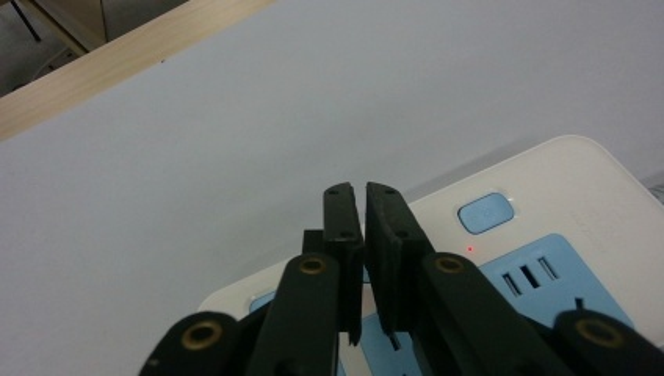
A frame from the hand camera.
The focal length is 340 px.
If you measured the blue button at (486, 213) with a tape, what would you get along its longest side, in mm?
19 mm
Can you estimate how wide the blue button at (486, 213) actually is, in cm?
1.1 cm
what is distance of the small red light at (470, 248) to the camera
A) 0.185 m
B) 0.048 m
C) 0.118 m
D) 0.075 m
C
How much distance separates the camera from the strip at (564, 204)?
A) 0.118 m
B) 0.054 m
A
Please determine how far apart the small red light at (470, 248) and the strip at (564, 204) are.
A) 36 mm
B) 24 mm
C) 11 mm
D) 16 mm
A
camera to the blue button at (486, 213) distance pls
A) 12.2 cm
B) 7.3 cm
A
